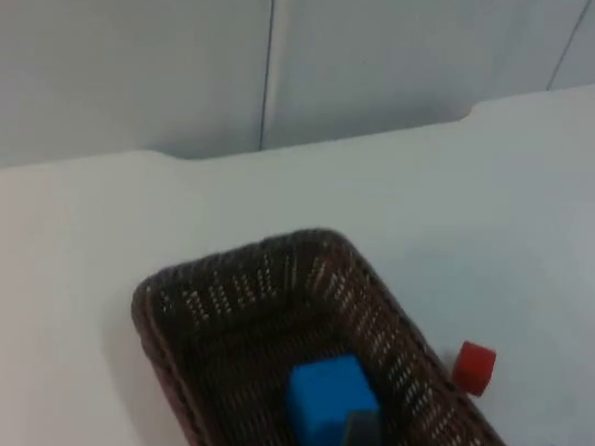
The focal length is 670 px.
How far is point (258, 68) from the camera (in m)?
0.69
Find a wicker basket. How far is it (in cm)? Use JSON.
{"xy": [226, 321], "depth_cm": 56.1}
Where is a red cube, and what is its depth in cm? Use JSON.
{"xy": [475, 359], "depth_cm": 55.7}
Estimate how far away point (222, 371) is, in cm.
53.6
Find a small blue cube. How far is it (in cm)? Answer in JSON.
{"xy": [329, 389], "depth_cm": 47.5}
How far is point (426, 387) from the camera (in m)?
0.50
